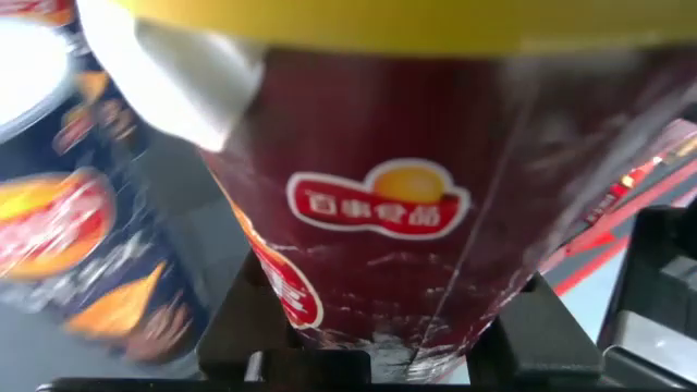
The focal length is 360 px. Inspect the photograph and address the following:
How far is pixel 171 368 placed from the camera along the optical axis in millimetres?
234
